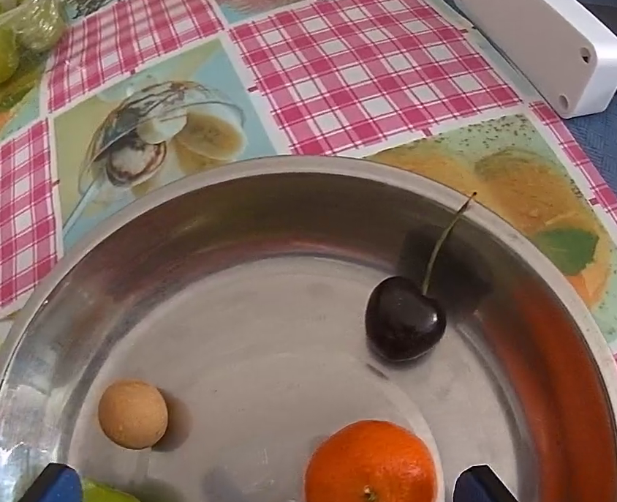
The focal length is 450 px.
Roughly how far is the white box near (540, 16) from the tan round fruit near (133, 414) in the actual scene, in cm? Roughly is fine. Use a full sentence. The white box near (540, 16) and the tan round fruit near (133, 414) sit about 26 centimeters from each other.
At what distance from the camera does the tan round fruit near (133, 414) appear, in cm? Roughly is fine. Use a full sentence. Seen from the camera, the tan round fruit near (133, 414) lies at a depth of 14 centimeters.
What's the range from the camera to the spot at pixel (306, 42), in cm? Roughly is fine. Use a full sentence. The z-distance from the camera to the spot at pixel (306, 42) is 24 centimeters.
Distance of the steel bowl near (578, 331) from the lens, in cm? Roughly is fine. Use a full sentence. From the lens, the steel bowl near (578, 331) is about 12 centimeters away.
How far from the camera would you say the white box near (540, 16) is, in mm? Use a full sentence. The camera sees the white box near (540, 16) at a depth of 184 millimeters.
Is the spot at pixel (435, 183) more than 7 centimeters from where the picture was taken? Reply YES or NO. YES
